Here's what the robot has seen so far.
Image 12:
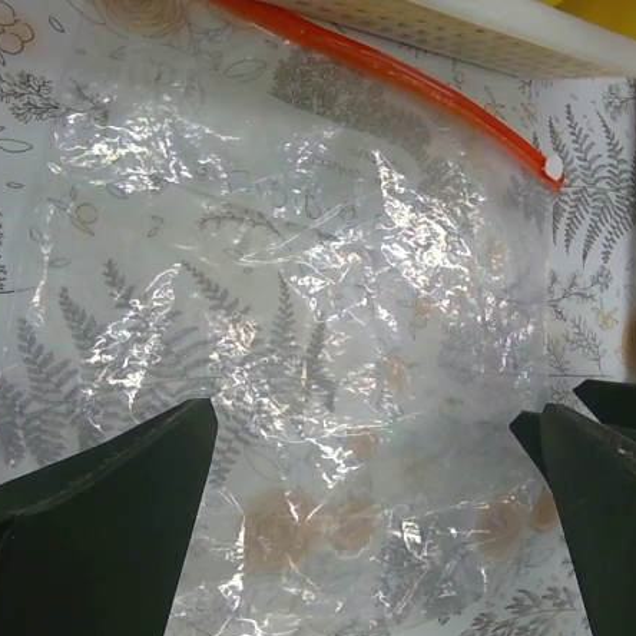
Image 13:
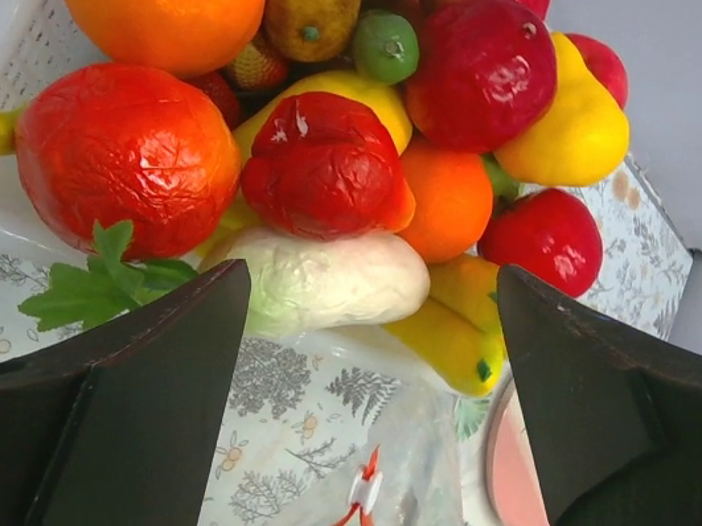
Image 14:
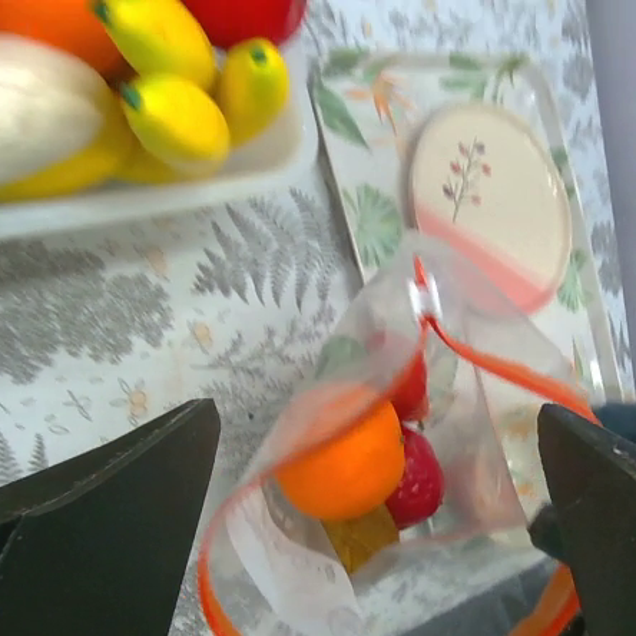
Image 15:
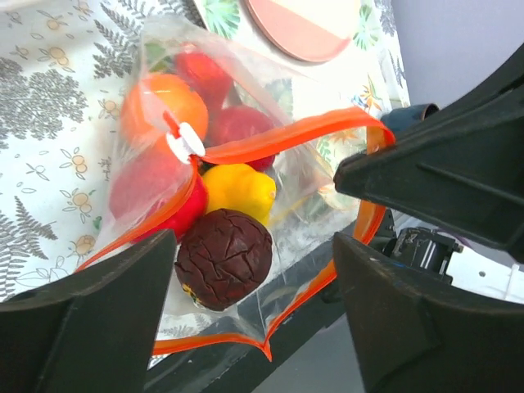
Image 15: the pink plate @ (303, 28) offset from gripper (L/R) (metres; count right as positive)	+0.062
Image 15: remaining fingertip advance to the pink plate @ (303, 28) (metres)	0.363
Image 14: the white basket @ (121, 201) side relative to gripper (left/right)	left
